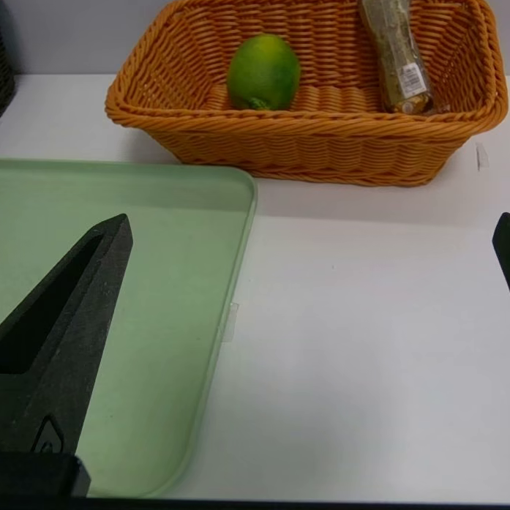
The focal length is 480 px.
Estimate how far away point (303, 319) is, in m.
0.33
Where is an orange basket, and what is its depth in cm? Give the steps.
Pixel: (333, 141)
Edge pixels: (107, 93), (505, 86)
Span in pixels = √((505 - 107)² + (93 - 86)²) = 398 px
Actual span ≈ 29.6 cm
Depth = focal length · actual span / span in pixels = 480 · 29.6 / 398 = 35.7 cm
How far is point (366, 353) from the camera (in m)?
0.31
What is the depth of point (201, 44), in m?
0.48
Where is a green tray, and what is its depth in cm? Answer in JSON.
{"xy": [43, 200], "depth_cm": 43.3}
